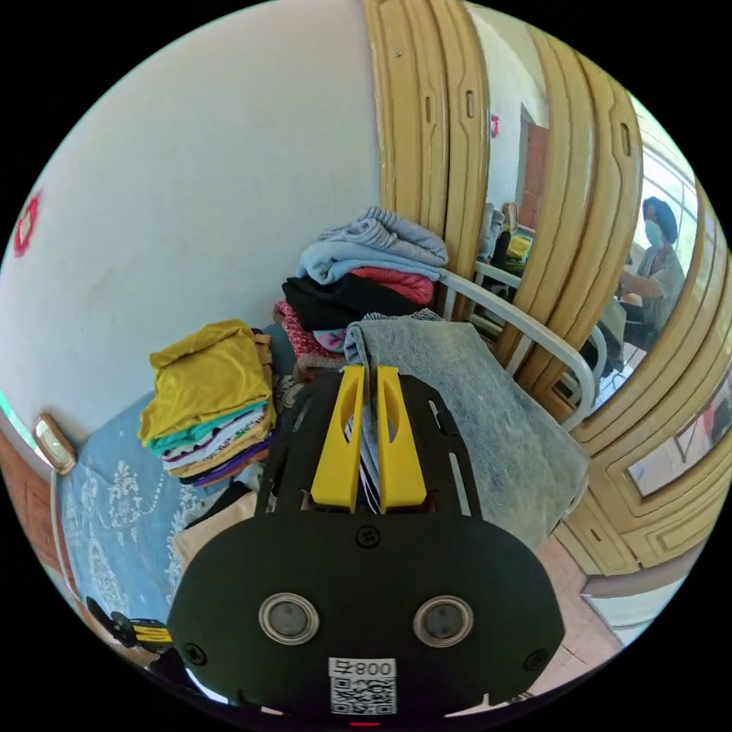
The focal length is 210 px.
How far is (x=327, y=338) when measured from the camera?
19.45 inches

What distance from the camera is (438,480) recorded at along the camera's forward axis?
0.064 m

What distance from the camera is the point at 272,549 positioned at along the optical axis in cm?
4.1

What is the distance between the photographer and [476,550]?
1.56 inches

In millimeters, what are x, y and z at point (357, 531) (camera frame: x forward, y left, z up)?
(46, 1, -40)

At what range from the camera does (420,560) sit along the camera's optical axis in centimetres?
4.0

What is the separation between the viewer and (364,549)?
4.2 cm

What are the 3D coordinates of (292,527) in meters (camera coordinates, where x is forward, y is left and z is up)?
(0.046, 0.018, -0.040)

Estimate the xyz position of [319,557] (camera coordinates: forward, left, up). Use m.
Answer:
(0.040, 0.010, -0.044)

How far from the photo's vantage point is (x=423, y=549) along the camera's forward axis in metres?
0.042

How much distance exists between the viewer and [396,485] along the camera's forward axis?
64 millimetres

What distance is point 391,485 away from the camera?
0.209 ft
